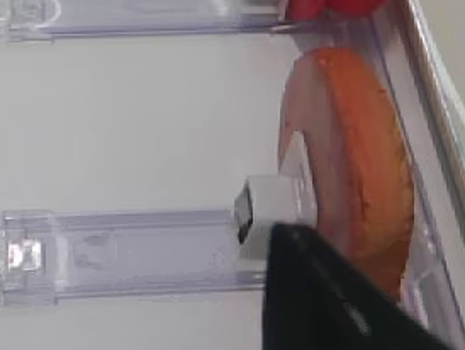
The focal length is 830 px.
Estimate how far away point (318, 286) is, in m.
0.10
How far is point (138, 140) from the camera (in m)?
0.36
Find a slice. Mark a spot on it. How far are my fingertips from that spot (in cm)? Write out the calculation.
Where the fingertips would meet: at (124, 257), depth ≈ 12.1 cm
Slice: at (336, 101), depth ≈ 25.8 cm
Forward = object depth − fingertip depth = 25.8 − 12.1 = 13.7 cm
Right of the fingertips ≈ 6.7 cm
Down from the fingertips ≈ -1.7 cm
Total distance = √(forward² + right² + down²) = √(13.7² + 6.7² + (-1.7)²) = 15.3 cm
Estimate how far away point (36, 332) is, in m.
0.31
